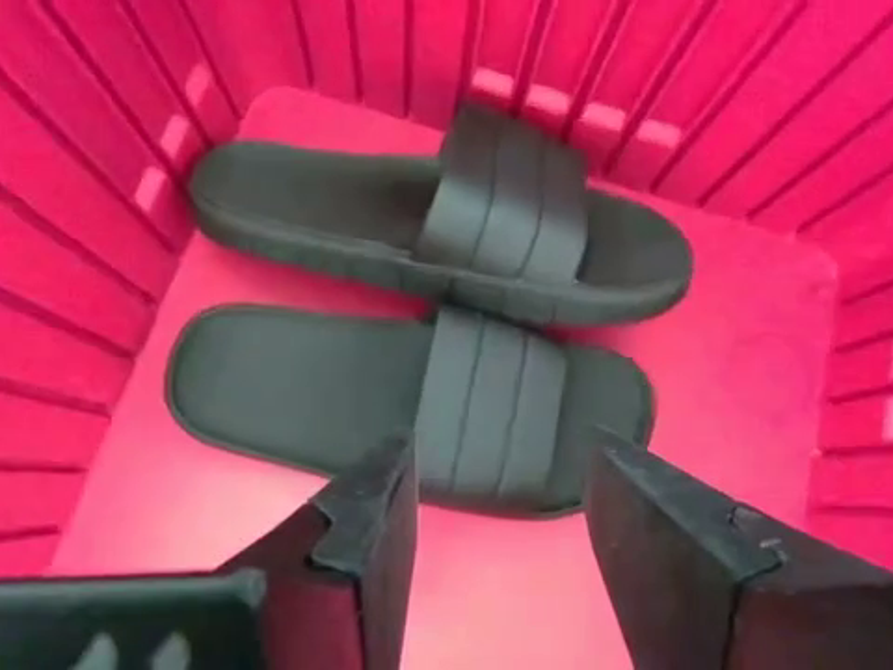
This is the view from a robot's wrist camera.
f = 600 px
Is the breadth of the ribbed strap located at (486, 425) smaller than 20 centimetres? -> yes
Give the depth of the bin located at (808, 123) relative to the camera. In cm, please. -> 29.0 centimetres
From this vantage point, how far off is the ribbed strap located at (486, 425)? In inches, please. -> 11.3 inches
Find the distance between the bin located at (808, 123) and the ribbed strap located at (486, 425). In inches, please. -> 8.4 inches
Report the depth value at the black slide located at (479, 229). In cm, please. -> 28.9 centimetres
